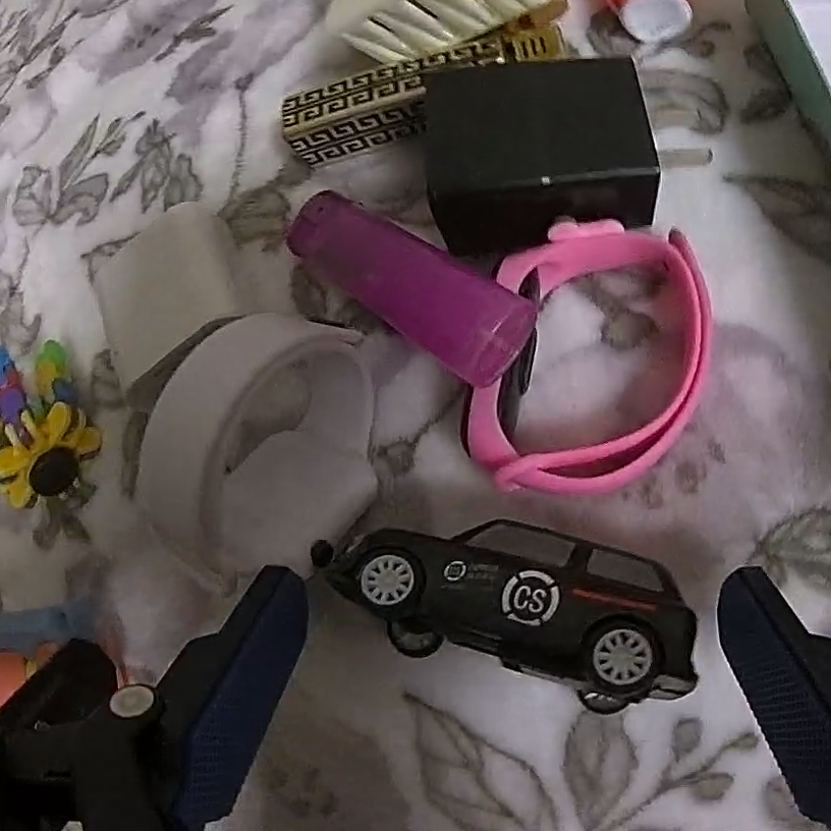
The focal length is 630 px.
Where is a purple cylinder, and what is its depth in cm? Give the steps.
Location: (414, 288)
Edge pixels: (384, 323), (433, 245)
Size in the image = √((433 - 384)² + (323 - 245)²) = 92 px
True size ≈ 2.0 cm
Depth = focal length × true size / size in the image = 630 × 2.0 / 92 = 13.7 cm
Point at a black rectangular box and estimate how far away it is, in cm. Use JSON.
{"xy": [542, 152], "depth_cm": 12.6}
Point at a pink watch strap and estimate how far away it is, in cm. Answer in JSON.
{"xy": [612, 370], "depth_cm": 14.1}
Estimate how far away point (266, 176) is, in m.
0.173
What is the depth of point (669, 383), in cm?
13.8
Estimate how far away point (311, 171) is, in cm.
17.0
